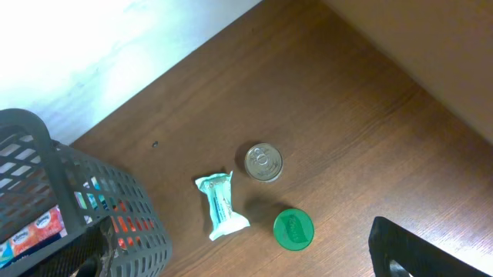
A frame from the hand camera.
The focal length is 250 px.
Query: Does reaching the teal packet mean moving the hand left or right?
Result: Left
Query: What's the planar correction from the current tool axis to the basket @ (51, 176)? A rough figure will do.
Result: Left by 22 centimeters; down by 9 centimeters
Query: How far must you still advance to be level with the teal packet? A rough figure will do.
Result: Approx. 28 centimeters
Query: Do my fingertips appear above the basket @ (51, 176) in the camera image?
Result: No
